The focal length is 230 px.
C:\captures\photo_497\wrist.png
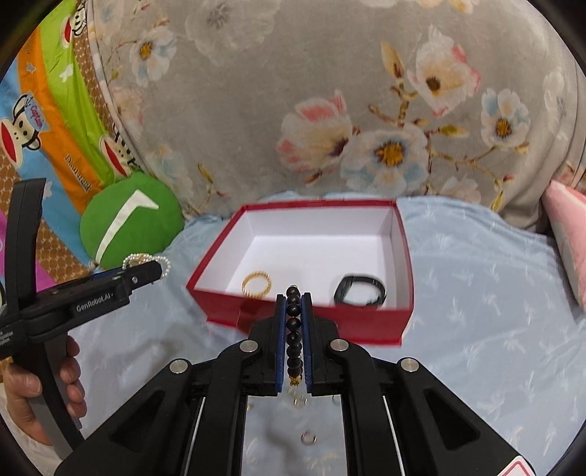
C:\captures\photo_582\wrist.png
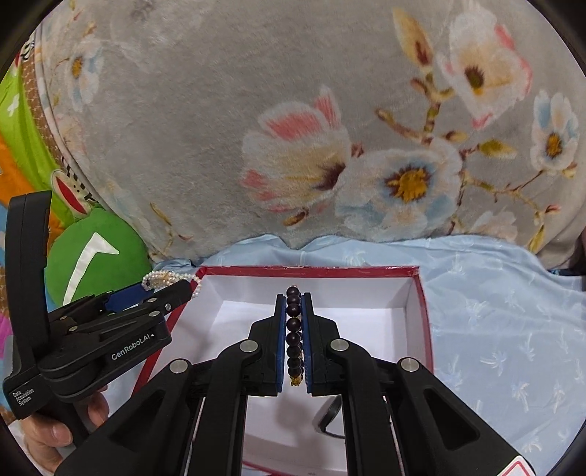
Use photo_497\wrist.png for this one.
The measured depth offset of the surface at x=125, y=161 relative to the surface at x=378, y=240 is 12 cm.
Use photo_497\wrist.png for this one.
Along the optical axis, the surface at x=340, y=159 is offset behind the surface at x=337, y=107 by 10 cm.
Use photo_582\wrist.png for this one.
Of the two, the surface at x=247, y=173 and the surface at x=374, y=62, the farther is the surface at x=247, y=173.
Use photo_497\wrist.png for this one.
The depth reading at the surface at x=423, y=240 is 43 cm.
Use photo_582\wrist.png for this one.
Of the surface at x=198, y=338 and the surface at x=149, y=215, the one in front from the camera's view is the surface at x=198, y=338.
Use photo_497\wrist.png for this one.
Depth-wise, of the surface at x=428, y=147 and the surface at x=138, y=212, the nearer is the surface at x=428, y=147.
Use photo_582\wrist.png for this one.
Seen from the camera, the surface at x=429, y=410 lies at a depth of 4 cm.
